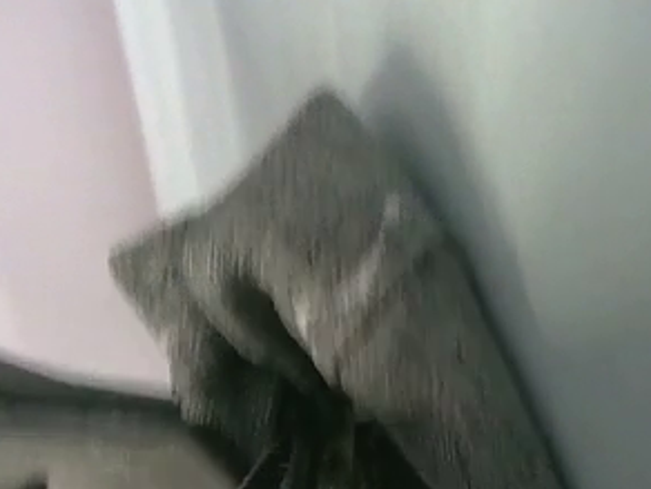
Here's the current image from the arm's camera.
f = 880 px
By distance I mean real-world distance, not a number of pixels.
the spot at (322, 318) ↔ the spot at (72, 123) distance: 49.5 centimetres.
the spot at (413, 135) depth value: 14.0 centimetres.
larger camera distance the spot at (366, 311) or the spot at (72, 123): The spot at (72, 123).
